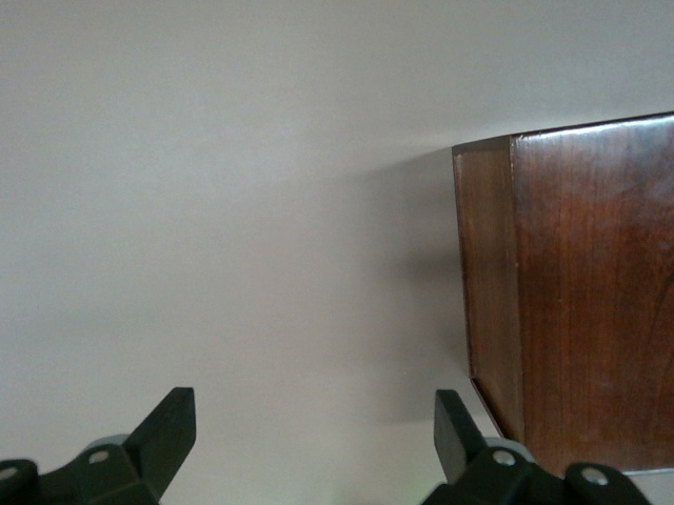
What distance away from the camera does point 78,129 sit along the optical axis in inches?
22.14

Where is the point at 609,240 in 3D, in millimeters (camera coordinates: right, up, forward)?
(235, 15, 354)

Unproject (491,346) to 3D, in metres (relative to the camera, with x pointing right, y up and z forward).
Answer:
(0.179, -0.106, 0.481)

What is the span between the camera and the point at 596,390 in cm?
38.5

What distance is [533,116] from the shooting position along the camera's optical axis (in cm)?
53.4

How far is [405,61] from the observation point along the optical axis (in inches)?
20.73

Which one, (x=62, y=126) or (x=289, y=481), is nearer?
(x=62, y=126)

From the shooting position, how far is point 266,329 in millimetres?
615

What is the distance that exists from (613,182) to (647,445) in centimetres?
26.1

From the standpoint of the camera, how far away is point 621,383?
0.382 m

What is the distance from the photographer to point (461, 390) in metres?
0.622

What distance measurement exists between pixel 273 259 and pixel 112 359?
0.307 meters

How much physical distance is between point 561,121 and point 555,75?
0.059 metres

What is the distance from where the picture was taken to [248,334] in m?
0.618

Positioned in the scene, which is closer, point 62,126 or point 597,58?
point 597,58

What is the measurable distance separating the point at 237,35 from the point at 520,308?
477mm

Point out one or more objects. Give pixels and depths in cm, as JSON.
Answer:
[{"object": "box", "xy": [590, 295], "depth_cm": 36.5}]

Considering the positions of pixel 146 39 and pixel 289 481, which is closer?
pixel 146 39
